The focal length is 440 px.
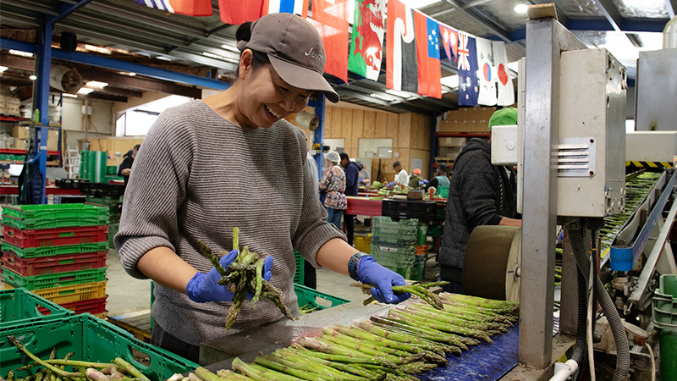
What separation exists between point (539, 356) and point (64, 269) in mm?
4462

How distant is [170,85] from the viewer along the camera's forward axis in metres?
13.1

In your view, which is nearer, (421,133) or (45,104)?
(45,104)

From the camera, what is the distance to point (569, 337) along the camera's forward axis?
1.77 metres

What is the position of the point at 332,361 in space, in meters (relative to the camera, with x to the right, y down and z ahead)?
(-0.02, 0.52, 1.34)

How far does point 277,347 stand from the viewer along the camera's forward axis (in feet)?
4.79

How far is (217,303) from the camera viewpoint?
5.21 feet

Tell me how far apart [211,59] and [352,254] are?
9.40m

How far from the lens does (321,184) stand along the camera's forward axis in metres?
7.69

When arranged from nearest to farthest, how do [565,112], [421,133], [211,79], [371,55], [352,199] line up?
1. [565,112]
2. [371,55]
3. [352,199]
4. [211,79]
5. [421,133]

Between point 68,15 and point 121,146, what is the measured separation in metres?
12.4

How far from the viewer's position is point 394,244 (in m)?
6.82

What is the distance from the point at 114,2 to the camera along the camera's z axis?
693 cm

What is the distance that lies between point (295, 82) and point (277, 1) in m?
4.01

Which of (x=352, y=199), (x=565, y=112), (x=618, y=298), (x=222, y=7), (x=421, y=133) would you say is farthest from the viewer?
(x=421, y=133)

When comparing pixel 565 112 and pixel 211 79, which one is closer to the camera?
pixel 565 112

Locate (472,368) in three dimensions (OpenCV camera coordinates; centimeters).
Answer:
(43, 56, 140)

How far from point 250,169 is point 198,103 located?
305 millimetres

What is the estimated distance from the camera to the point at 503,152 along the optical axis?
1.58 m

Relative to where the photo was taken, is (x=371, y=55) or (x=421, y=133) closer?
(x=371, y=55)

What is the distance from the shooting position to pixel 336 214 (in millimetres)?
7859

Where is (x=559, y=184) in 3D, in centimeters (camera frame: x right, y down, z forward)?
(71, -2, 142)

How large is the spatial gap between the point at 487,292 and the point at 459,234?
0.98 metres
